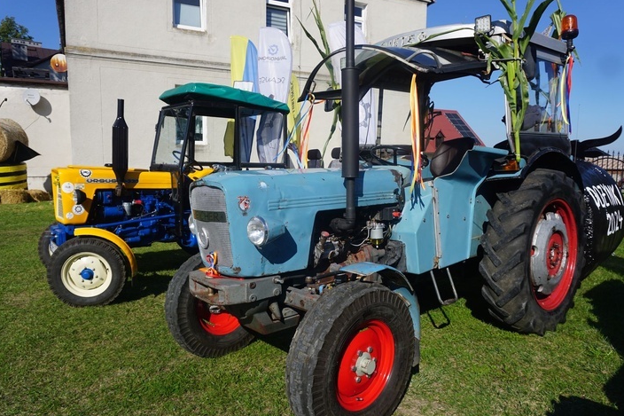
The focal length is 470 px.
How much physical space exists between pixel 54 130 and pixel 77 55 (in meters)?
2.81

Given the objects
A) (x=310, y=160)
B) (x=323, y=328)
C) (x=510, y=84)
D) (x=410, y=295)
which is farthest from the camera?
(x=310, y=160)

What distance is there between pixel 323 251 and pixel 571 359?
6.06ft

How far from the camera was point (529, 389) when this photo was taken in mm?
2730

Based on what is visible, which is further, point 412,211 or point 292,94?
point 292,94

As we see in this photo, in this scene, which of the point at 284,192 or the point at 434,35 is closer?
the point at 284,192

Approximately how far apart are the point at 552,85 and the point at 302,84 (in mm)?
8749

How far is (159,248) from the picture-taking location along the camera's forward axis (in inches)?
276

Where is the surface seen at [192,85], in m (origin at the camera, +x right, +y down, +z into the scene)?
(-1.29, -1.32, 5.06)

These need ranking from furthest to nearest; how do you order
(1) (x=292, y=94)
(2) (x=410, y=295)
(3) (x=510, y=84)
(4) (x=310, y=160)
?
(1) (x=292, y=94), (4) (x=310, y=160), (3) (x=510, y=84), (2) (x=410, y=295)

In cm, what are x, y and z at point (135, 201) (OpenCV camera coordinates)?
(-198, -7, 523)

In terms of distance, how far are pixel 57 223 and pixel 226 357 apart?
314 cm

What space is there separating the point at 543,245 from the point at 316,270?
1794mm

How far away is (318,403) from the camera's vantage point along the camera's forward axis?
7.20 ft

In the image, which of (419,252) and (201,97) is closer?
(419,252)

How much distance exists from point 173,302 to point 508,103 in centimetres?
271

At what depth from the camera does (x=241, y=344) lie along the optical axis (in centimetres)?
337

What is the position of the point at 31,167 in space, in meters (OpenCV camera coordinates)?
(-7.03, -1.02, 11.74)

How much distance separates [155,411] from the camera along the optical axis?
2598 mm

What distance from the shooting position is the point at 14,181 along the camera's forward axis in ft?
36.2

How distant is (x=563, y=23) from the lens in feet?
13.7

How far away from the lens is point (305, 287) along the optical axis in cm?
269

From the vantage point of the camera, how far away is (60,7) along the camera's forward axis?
1241cm
